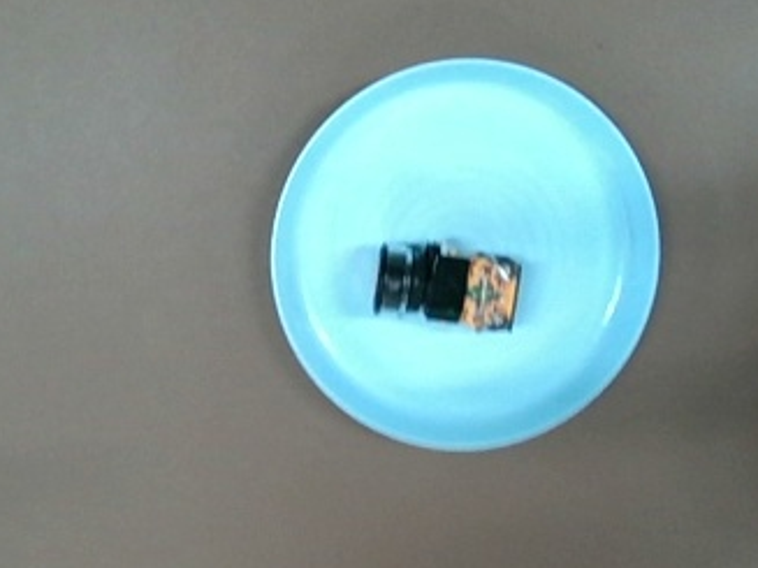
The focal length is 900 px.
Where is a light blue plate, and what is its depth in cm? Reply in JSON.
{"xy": [469, 154], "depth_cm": 43.2}
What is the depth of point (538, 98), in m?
0.42
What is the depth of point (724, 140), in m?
0.44
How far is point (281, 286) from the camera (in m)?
0.44
